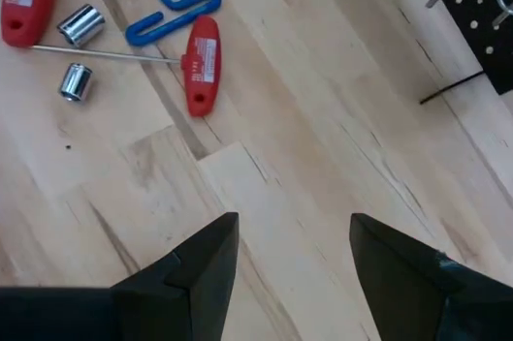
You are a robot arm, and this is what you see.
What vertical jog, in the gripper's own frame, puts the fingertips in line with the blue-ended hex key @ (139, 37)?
Up: 65 millimeters.
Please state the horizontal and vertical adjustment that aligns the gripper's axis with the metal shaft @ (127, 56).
Left: 107 millimeters, up: 52 millimeters.
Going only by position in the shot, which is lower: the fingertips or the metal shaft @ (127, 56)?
The fingertips.
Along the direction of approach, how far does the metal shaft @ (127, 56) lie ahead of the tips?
Approximately 133 millimeters.
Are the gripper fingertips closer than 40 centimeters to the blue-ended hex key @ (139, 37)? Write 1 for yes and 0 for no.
1
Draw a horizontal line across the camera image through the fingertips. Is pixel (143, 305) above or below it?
Below.
